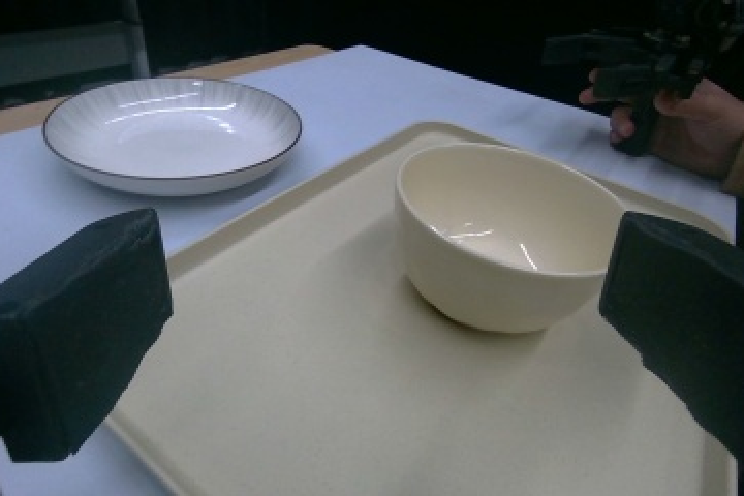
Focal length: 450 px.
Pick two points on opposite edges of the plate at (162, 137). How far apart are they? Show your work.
True size ≈ 17.2 cm
Edges: (44, 137), (298, 137)
Size in pixels = 298 - 44 = 254 px
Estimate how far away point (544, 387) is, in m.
0.21
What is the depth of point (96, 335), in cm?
6.5
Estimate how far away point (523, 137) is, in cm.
46.4
